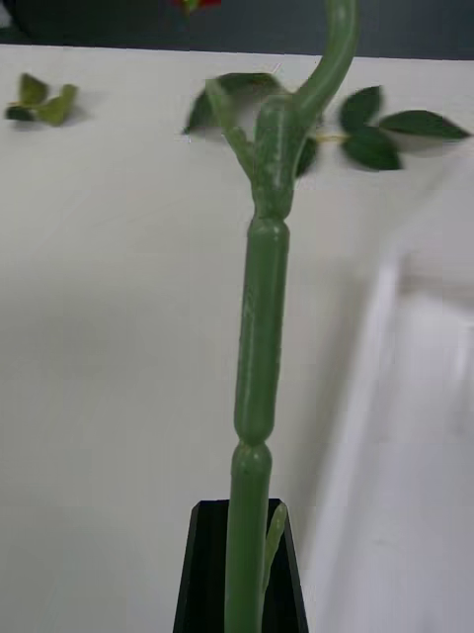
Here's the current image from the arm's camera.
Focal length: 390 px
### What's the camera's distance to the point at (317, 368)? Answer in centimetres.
The range from the camera to the point at (317, 368) is 28.7 cm.

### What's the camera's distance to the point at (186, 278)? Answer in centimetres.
The range from the camera to the point at (186, 278) is 33.8 cm.

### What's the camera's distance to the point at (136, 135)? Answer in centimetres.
The range from the camera to the point at (136, 135) is 41.0 cm.

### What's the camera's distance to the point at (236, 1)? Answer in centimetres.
The range from the camera to the point at (236, 1) is 147.3 cm.

